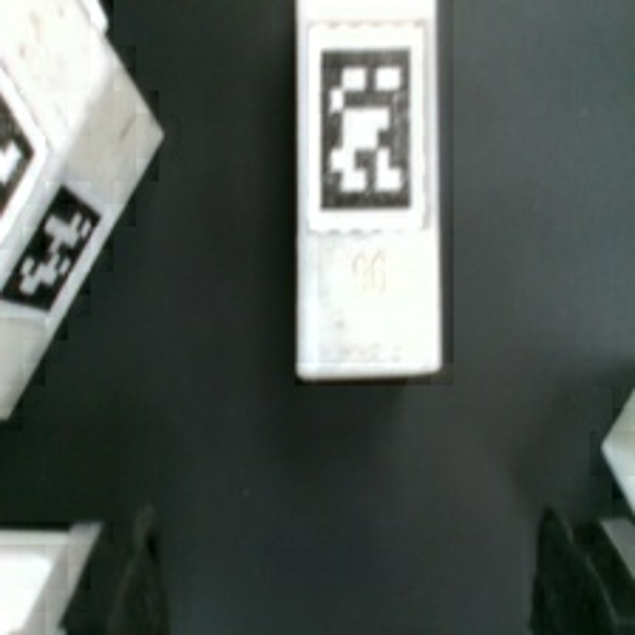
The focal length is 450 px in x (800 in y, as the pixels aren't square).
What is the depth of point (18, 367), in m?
0.117
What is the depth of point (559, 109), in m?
0.127
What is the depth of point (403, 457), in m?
0.123
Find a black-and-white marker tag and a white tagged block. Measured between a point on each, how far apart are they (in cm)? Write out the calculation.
Black-and-white marker tag: pixel (58, 242), depth ≈ 10.9 cm
White tagged block: pixel (369, 250), depth ≈ 9.6 cm
Offset in the image plane ≈ 7.4 cm
Depth offset = 10.9 - 9.6 = 1.3 cm
Straight-line distance = √(offset in the image plane² + depth offset²) = √(7.4² + 1.3²) = 7.5 cm
